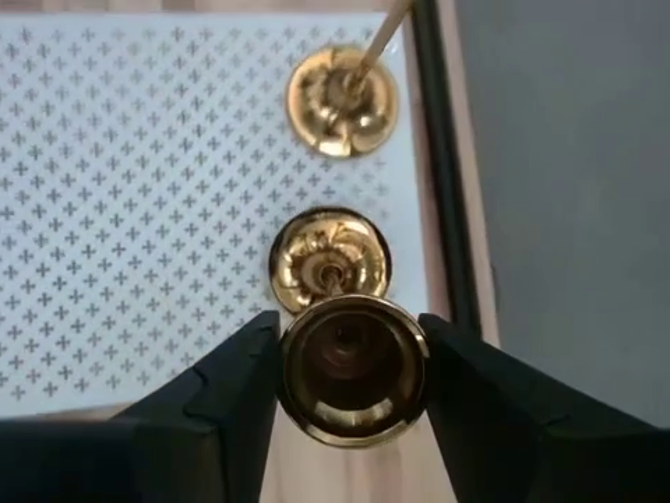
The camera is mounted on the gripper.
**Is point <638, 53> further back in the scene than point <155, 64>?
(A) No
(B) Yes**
B

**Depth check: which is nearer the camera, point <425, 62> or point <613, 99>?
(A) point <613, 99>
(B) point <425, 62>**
B

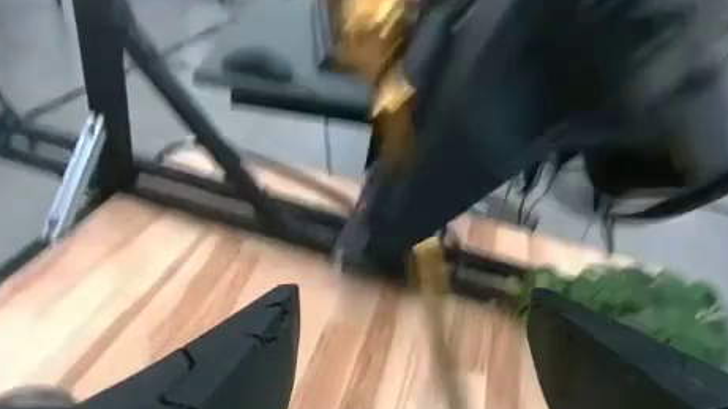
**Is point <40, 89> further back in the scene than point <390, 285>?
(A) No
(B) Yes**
B

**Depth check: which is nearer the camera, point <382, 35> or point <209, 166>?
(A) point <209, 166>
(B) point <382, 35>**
B

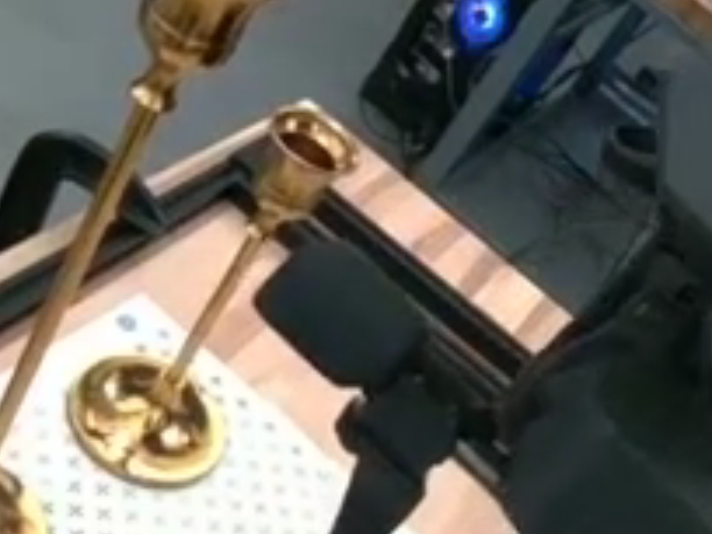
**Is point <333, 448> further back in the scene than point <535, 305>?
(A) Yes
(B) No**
B

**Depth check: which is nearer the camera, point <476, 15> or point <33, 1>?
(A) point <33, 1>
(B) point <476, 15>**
B

